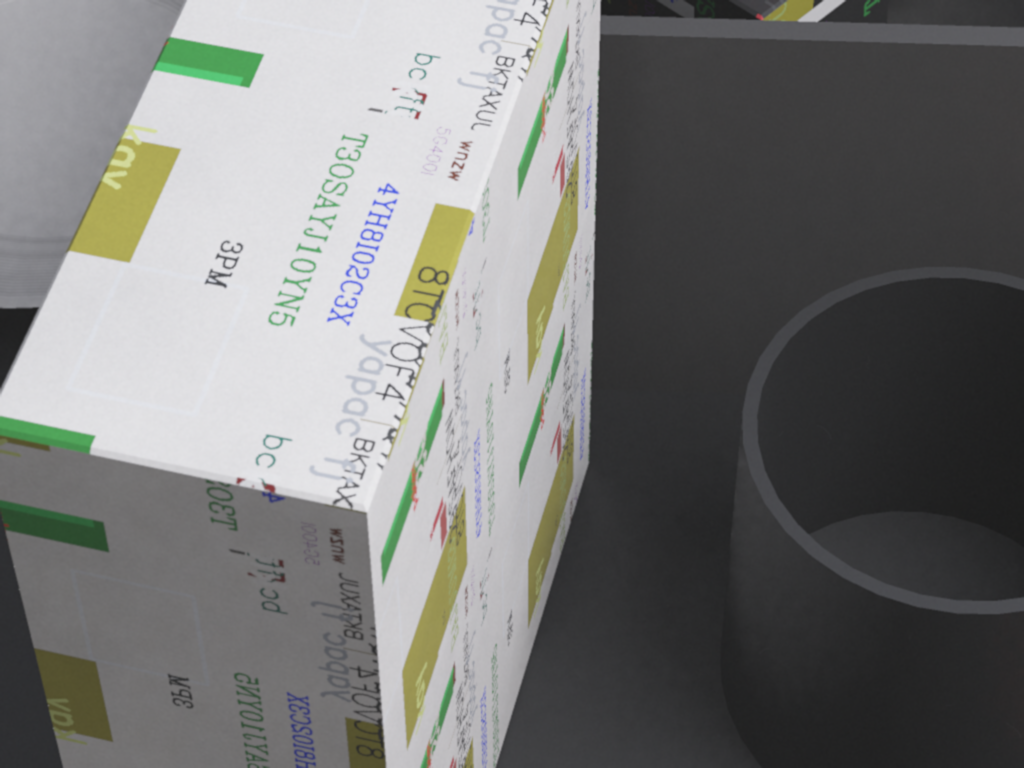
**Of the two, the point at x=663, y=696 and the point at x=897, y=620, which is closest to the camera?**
The point at x=897, y=620

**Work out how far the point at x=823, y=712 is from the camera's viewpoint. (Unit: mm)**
599 mm

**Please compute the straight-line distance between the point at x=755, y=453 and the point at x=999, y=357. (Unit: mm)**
75 mm

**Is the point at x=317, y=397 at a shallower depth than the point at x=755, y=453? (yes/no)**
Yes

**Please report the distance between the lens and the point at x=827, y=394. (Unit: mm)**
629 mm

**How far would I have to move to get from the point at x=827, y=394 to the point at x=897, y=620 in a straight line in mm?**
80 mm

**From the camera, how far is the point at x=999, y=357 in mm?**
624 mm

